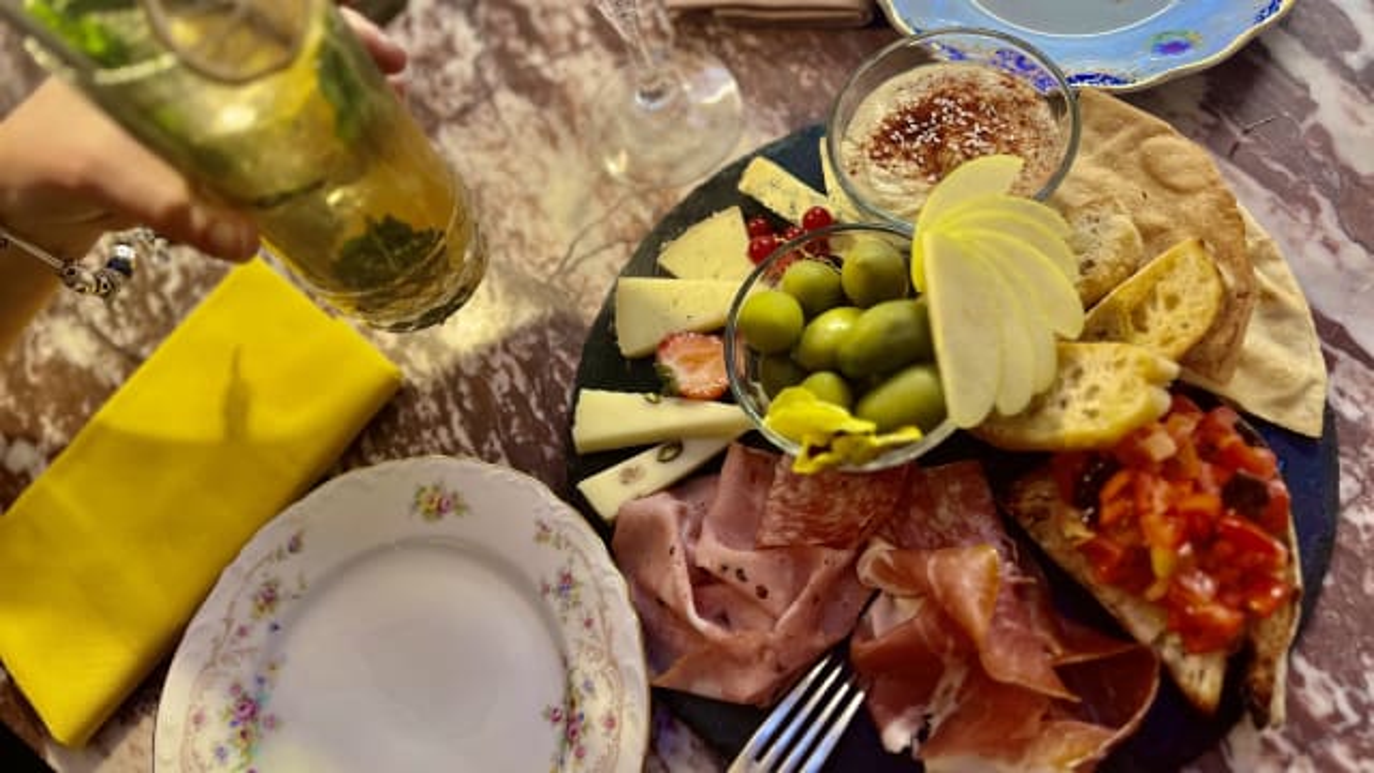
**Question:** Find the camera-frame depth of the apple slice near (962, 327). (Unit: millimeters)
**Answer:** around 606 millimeters

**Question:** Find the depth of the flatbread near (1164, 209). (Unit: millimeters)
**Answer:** around 676 millimeters

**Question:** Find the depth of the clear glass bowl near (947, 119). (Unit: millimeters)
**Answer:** around 715 millimeters

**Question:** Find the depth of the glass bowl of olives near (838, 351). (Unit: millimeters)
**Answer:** around 633 millimeters

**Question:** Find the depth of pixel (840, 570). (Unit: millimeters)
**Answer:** around 650 millimeters

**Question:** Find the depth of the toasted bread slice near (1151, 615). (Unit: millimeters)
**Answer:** around 623 millimeters

